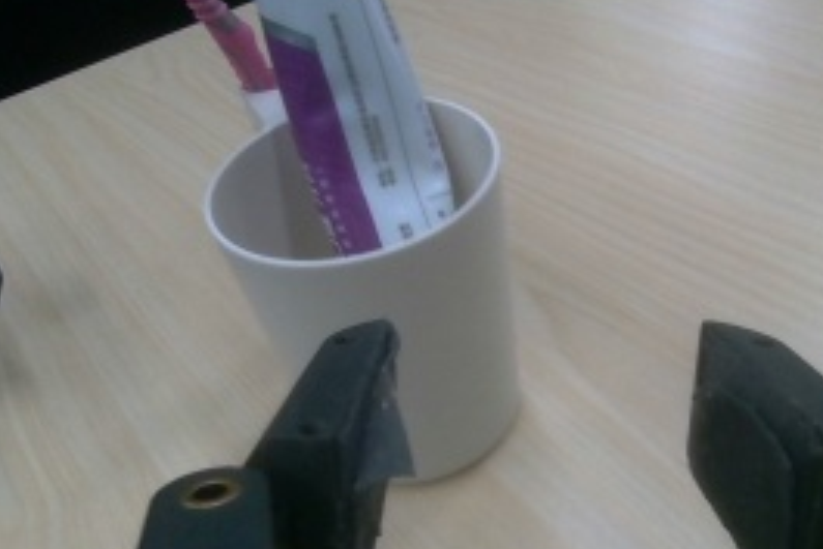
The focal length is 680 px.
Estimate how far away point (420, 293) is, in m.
0.16
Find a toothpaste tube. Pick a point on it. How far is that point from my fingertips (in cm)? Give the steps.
Where the fingertips would meet: pixel (536, 364), depth ≈ 11.2 cm
Toothpaste tube: pixel (349, 85), depth ≈ 18.0 cm
Forward = object depth - fingertip depth = 18.0 - 11.2 = 6.8 cm
Right of the fingertips ≈ -4.5 cm
Down from the fingertips ≈ -7.1 cm
Total distance = √(forward² + right² + down²) = √(6.8² + (-4.5)² + (-7.1)²) = 10.8 cm
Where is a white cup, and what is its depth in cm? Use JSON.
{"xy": [433, 283], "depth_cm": 15.9}
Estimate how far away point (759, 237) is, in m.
0.28
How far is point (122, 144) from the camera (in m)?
0.41
